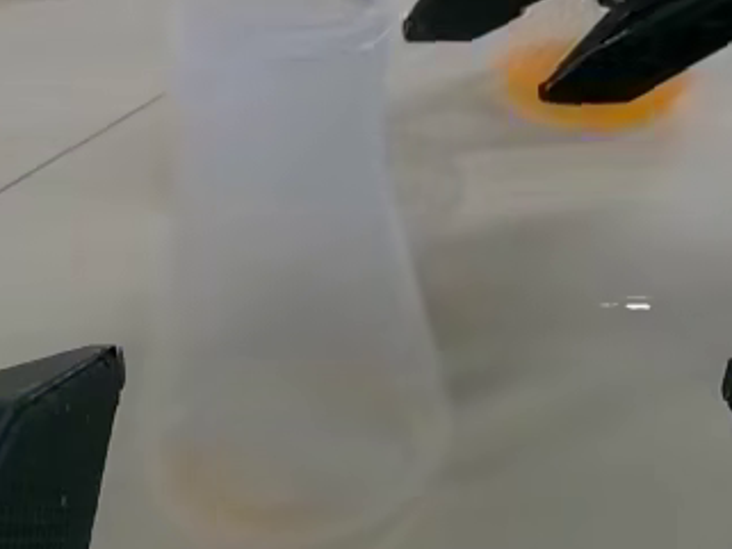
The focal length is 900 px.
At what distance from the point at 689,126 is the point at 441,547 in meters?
0.296

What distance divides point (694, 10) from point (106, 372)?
245 mm

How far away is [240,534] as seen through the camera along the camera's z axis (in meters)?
0.219

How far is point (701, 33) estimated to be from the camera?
0.289 meters

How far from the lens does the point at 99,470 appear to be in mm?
93

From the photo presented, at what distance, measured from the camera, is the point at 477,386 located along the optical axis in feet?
0.879

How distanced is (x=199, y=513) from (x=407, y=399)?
7.0 cm

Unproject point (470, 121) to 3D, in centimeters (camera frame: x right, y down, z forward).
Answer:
(5.1, -7.4, 44.4)

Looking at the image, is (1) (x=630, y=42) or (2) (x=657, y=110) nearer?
(1) (x=630, y=42)

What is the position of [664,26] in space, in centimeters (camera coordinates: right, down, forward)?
(9.3, -7.7, 28.5)

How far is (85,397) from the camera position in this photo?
0.290ft

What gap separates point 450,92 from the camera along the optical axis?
473 millimetres

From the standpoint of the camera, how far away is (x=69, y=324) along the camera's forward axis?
0.970 feet

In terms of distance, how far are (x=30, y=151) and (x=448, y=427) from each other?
0.261 metres

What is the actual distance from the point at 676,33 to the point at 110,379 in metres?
0.244

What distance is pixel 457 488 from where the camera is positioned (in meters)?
0.232

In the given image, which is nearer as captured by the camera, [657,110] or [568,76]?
[568,76]

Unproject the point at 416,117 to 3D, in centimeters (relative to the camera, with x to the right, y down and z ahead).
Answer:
(2.4, -7.7, 44.8)

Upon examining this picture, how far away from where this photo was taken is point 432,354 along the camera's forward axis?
280 mm

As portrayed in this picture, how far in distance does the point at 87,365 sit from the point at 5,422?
18mm
